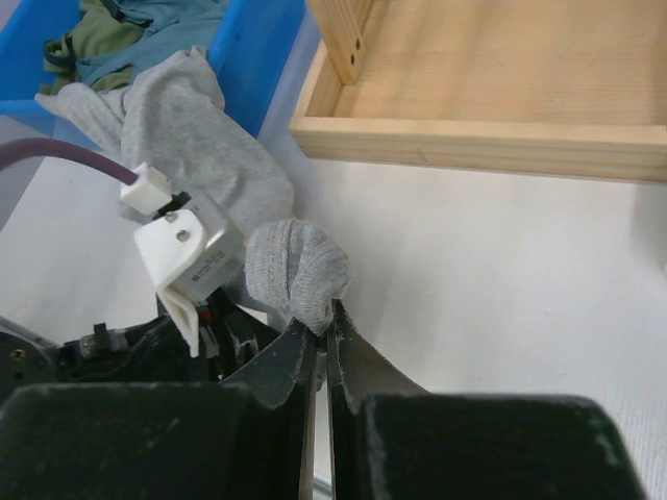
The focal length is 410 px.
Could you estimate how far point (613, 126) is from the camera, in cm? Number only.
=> 28.9
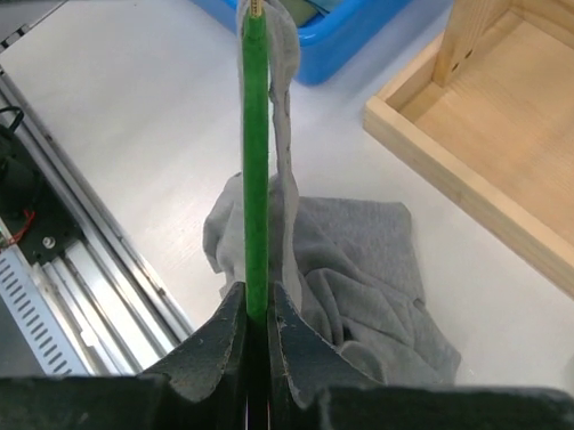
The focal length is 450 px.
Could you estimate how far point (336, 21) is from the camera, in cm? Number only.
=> 41.0
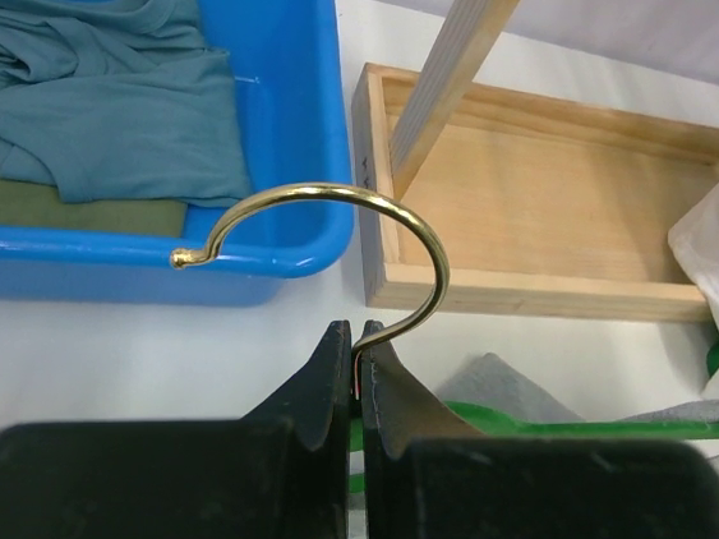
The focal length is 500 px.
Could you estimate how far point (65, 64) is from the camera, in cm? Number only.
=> 39.2
